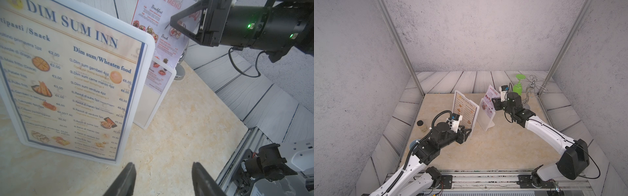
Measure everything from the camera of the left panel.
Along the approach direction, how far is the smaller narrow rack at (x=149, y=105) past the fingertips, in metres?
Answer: 0.234
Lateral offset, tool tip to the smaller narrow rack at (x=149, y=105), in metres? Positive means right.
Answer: -0.034
